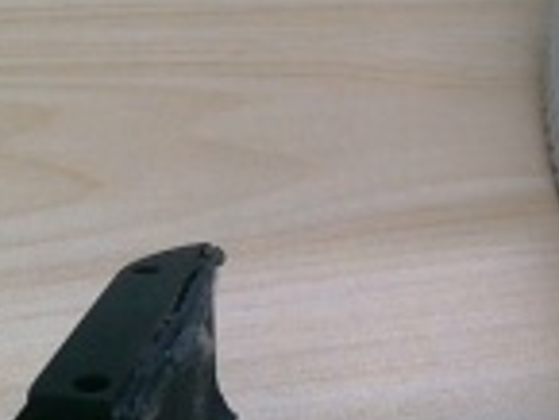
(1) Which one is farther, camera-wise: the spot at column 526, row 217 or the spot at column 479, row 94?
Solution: the spot at column 479, row 94
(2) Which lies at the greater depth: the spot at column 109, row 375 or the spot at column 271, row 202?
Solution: the spot at column 271, row 202
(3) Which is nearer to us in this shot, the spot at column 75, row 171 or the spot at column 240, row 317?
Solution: the spot at column 240, row 317
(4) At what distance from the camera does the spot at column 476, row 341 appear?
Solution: about 0.142 m
